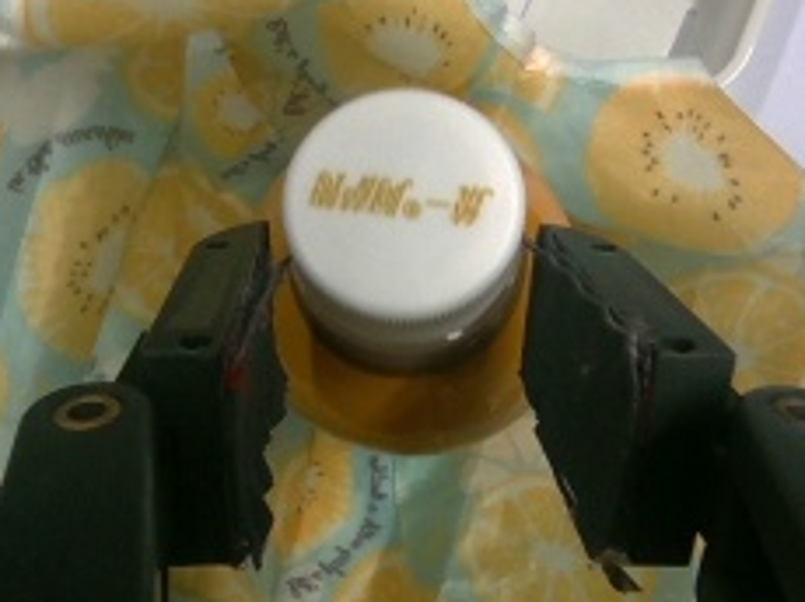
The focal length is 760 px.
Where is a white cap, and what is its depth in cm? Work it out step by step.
Position in the image: (397, 225)
Edge pixels: (285, 229), (523, 229)
Span in the image = 523 − 285 = 238 px
Actual span ≈ 2.4 cm
Distance = focal length × actual span / span in the image = 760 × 2.4 / 238 = 7.7 cm
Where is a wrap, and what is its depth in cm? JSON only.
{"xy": [117, 1], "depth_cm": 14.2}
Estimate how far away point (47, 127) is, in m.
0.17
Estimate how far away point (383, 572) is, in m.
0.24
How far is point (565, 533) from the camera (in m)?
0.21
